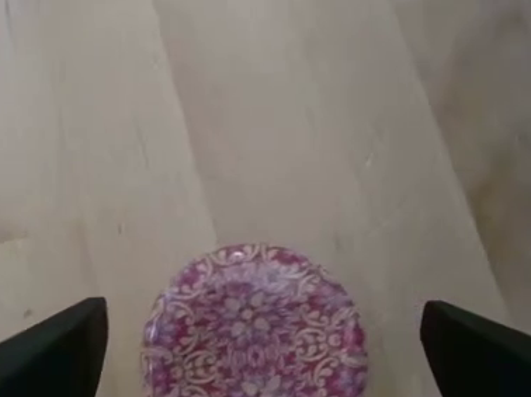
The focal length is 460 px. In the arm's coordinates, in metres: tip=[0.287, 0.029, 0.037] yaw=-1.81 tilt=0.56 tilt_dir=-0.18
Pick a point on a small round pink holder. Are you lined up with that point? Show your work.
Small round pink holder: at (256, 361)
Where the gripper would land: (267, 322)
Gap right in the picture ~ -0.004 m
Gap up in the picture ~ -0.010 m
Picture right, in the arm's axes = (cos(yaw), sin(yaw)) = (cos(-1.81), sin(-1.81)) = (-0.237, -0.972)
Picture up, in the arm's axes = (-sin(yaw), cos(yaw)) = (0.972, -0.237)
Move = gap right * picture right + gap up * picture up = -0.004 * (-0.237, -0.972) + (-0.010) * (0.972, -0.237) = (-0.009, 0.006) m
Goal = tip + move = (0.287, 0.029) + (-0.009, 0.006) = (0.278, 0.035) m
Distance to move = sqrt((-0.009)**2 + 0.006**2) = 0.011 m
Lined up (within 0.02 m)? 0.011 < 0.02, so yes
